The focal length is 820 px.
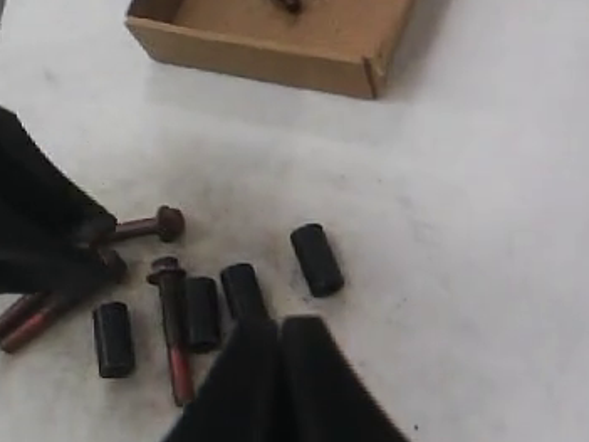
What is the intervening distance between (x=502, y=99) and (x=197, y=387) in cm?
22.1

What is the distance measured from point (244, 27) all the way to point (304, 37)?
0.042 m

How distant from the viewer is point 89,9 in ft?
1.791

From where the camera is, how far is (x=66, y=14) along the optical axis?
548 millimetres

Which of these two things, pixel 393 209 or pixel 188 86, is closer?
pixel 393 209

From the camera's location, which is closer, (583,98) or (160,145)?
(583,98)

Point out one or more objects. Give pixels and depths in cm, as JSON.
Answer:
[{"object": "box", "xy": [244, 61], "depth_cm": 46.0}]

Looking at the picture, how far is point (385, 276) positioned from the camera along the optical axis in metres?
0.418

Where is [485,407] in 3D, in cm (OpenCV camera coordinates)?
(8.6, 8.3, 38.1)

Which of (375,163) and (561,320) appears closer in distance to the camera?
(561,320)

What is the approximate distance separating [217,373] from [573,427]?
1.010ft

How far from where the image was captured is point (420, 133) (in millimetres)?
449

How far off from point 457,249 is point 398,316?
45mm

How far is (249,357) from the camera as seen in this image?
102 millimetres

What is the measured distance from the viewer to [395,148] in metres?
0.448

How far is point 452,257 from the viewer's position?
41.4 centimetres

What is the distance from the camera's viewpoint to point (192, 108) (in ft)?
1.610

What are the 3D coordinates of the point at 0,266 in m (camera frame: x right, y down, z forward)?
(-0.120, 0.018, 0.338)
